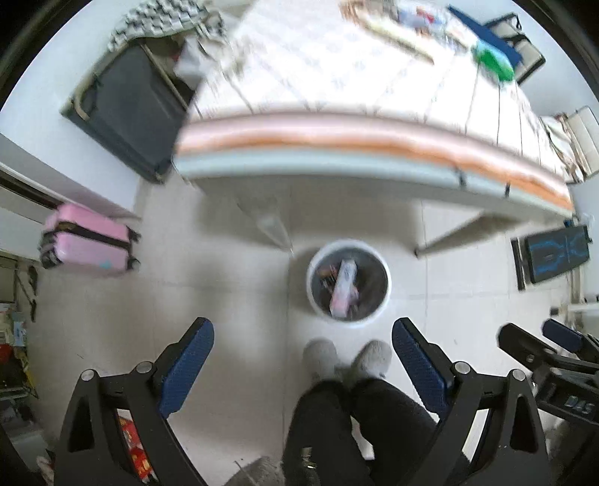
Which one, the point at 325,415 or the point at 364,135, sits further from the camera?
the point at 325,415

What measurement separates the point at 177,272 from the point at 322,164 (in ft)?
2.93

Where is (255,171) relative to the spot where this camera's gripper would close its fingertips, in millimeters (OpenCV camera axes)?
(-47, -120, 94)

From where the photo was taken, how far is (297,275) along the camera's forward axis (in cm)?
87.5

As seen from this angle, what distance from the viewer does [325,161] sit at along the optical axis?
208 mm

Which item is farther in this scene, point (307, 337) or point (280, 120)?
point (307, 337)

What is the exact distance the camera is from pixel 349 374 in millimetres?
754

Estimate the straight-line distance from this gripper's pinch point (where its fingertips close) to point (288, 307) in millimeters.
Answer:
745

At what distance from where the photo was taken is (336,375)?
2.373 feet

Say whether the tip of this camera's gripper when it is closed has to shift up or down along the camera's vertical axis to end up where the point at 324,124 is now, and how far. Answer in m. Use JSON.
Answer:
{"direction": "up", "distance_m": 0.167}

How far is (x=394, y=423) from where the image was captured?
0.35 meters

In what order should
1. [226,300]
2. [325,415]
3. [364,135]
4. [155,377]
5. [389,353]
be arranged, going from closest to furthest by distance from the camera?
1. [155,377]
2. [364,135]
3. [325,415]
4. [389,353]
5. [226,300]

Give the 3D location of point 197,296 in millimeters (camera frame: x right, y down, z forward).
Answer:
(-426, 176, 870)

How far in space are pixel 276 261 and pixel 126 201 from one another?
2.547ft

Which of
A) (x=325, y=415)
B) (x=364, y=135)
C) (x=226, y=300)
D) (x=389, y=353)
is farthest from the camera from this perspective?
(x=226, y=300)

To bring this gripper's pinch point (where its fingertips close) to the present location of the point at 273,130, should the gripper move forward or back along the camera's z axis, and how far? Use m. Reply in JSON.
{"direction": "forward", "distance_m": 0.078}

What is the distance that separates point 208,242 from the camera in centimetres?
90.7

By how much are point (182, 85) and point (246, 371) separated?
4.161 feet

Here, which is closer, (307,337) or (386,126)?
(386,126)

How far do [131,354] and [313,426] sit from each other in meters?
0.98

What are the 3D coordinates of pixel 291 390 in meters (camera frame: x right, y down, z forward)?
(-0.038, 0.545, 0.797)

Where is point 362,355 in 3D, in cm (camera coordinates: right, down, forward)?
(22.7, 37.9, 77.4)

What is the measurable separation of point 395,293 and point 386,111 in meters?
0.77

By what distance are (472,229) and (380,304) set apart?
332 mm

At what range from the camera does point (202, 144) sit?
21.1 centimetres

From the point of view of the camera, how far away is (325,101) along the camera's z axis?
0.21 meters

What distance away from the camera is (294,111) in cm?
21.3
